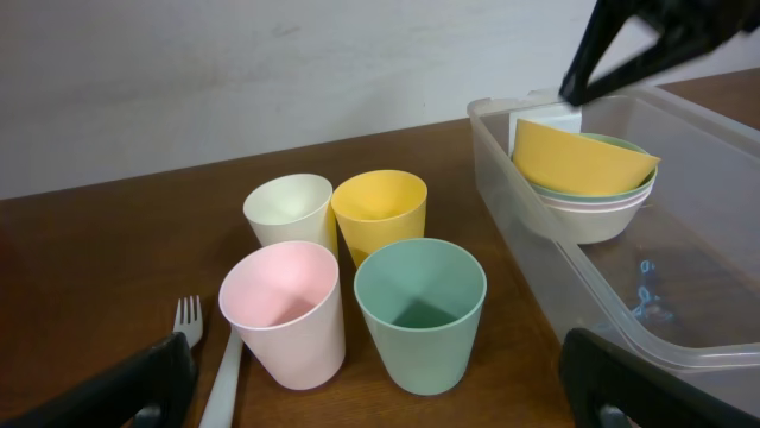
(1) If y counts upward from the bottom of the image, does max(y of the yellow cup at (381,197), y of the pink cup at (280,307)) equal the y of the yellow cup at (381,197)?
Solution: yes
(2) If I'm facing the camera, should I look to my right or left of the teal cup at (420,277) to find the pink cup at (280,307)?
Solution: right
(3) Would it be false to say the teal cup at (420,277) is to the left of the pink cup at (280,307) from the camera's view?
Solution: yes
